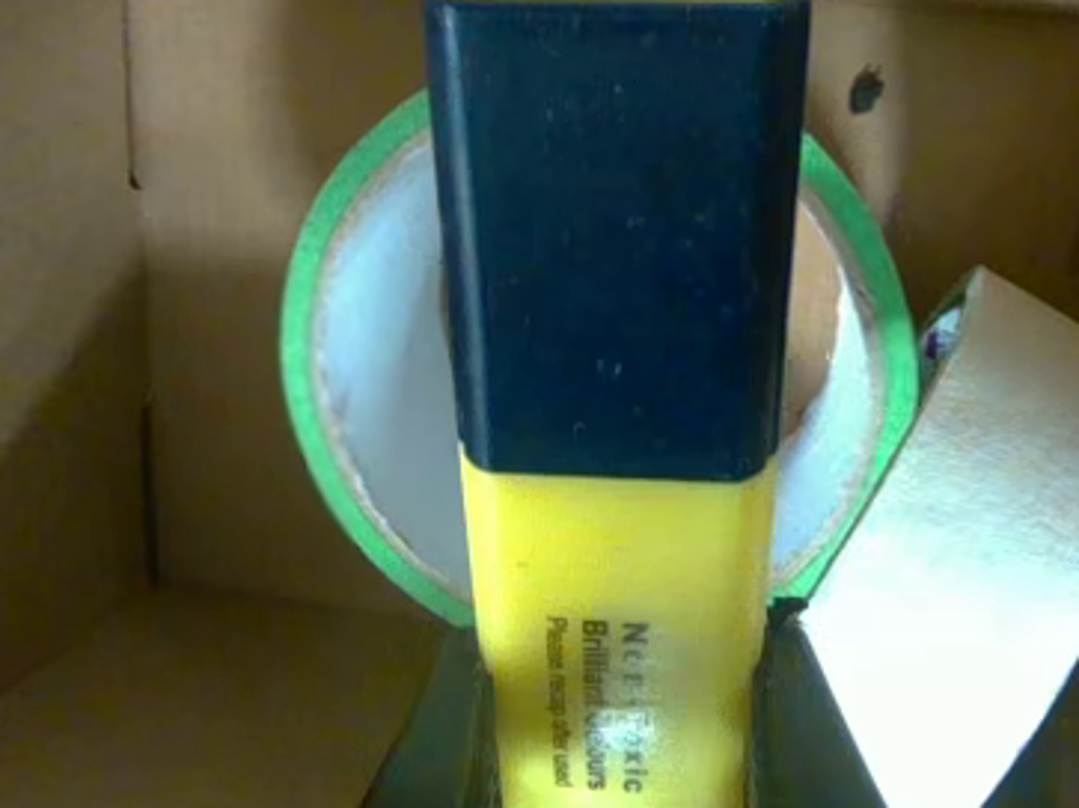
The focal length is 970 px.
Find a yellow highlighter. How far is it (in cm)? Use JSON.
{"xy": [616, 69], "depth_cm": 6.0}
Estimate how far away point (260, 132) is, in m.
0.188
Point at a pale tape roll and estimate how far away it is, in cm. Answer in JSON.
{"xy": [364, 322], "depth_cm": 14.4}
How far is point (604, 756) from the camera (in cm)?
6.8
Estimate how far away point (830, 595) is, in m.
0.110
